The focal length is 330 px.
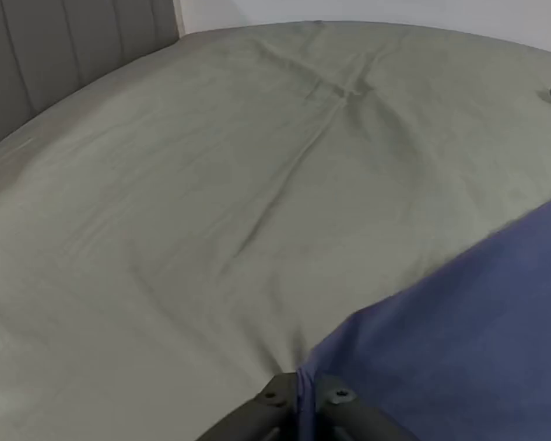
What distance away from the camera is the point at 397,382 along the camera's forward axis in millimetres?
109

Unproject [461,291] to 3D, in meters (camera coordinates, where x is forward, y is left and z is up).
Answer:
(0.133, -0.085, -0.032)

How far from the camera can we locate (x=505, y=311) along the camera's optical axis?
122mm

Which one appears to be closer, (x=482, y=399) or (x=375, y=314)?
(x=482, y=399)

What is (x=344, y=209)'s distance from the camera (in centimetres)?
19.2

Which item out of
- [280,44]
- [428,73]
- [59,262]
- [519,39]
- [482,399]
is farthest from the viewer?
[519,39]

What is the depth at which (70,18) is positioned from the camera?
1.768 ft

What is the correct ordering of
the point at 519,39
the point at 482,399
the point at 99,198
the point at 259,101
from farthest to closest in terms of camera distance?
the point at 519,39
the point at 259,101
the point at 99,198
the point at 482,399

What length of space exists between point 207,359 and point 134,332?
40 millimetres

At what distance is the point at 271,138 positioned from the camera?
271 millimetres

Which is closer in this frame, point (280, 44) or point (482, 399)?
point (482, 399)

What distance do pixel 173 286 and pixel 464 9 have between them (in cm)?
108.3

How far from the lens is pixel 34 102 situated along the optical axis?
0.507m

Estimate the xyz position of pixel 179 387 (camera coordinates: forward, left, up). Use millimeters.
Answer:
(119, 40, -66)

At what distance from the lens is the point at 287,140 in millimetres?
264

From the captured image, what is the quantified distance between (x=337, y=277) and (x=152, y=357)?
9.3cm

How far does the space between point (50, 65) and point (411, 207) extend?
699 millimetres

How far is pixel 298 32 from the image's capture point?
2.350 ft

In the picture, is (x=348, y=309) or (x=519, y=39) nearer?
(x=348, y=309)

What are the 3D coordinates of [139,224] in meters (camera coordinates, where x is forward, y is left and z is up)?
(0.204, 0.088, -0.002)

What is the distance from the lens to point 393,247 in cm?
16.4

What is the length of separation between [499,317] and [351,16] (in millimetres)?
1017

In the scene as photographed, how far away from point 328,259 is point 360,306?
32 mm
